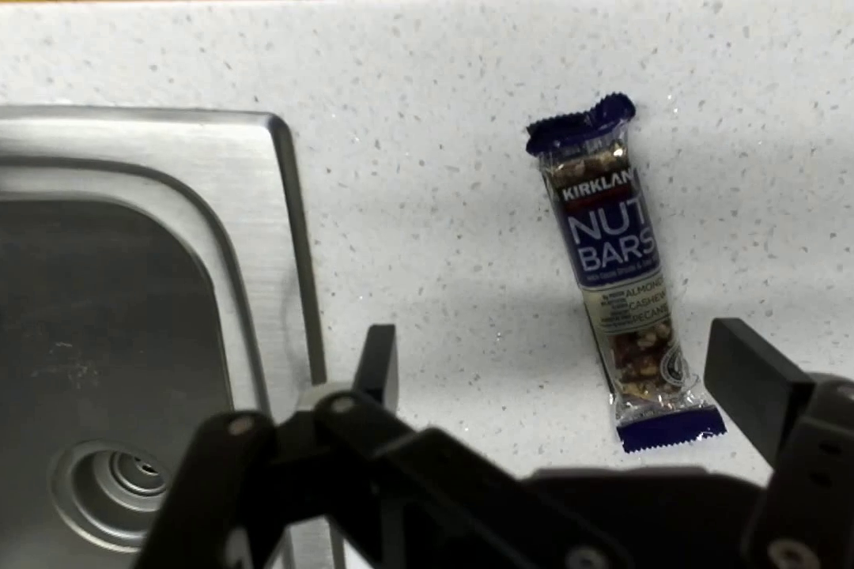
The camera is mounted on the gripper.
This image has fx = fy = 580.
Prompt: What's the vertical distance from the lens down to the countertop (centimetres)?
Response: 24cm

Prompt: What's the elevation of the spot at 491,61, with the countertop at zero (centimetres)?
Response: 0cm

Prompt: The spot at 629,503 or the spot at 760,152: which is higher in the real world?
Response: the spot at 629,503

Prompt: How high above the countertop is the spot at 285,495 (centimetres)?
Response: 16cm

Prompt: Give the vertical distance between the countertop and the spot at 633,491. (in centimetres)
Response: 17cm

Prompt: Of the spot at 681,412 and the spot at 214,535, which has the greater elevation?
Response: the spot at 214,535

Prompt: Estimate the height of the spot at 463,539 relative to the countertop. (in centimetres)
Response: 18cm

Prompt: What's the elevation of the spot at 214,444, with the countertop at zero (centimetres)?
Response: 16cm

